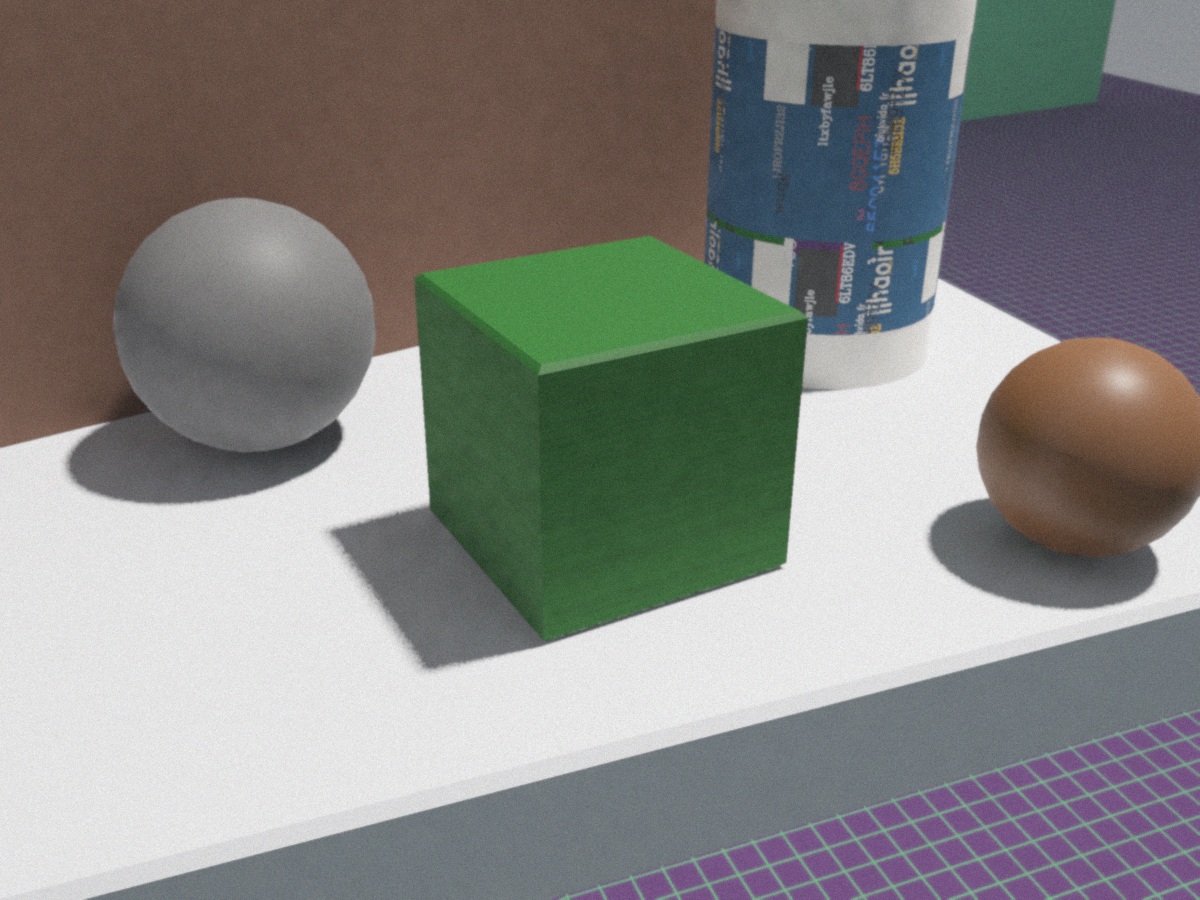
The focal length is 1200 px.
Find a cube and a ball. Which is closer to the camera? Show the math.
Cube: pixel (609, 426), depth ≈ 20.1 cm
Ball: pixel (244, 325), depth ≈ 24.6 cm
Compare the depths: 20.1 < 24.6
Answer: cube
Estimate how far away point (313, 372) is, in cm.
25.5
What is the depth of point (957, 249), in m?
3.294
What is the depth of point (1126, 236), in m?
3.409
